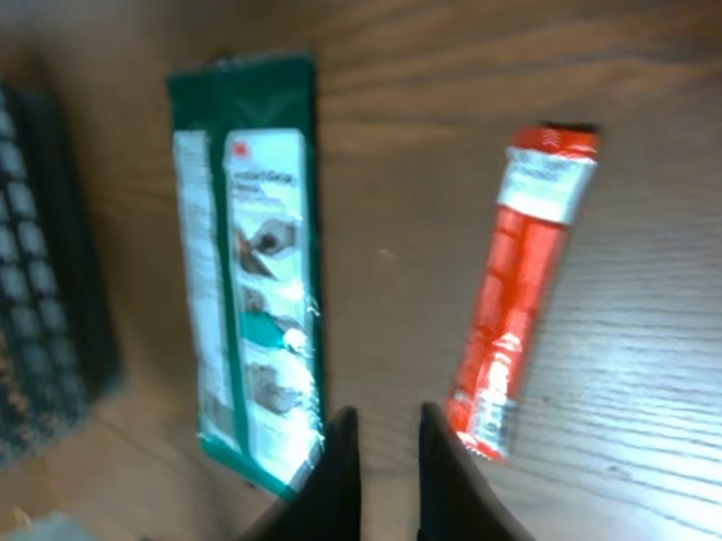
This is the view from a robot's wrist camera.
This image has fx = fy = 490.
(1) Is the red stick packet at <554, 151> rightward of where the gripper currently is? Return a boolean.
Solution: true
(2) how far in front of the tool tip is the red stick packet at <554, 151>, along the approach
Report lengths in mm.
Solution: about 124 mm
